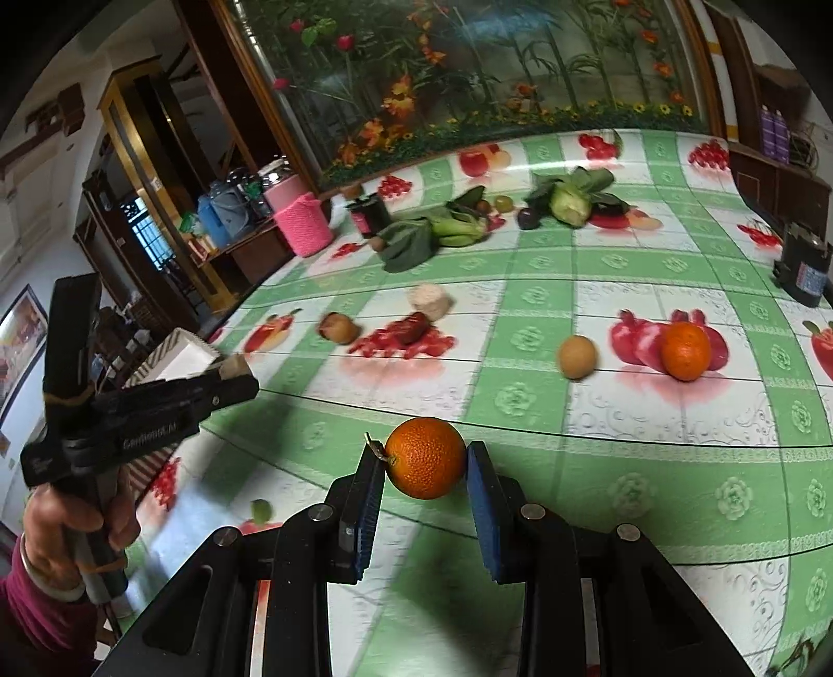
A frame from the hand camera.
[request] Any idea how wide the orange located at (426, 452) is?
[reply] about 1.1 in
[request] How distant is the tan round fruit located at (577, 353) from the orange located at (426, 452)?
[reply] about 4.1 in
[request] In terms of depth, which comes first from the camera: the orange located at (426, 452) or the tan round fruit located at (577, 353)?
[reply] the orange
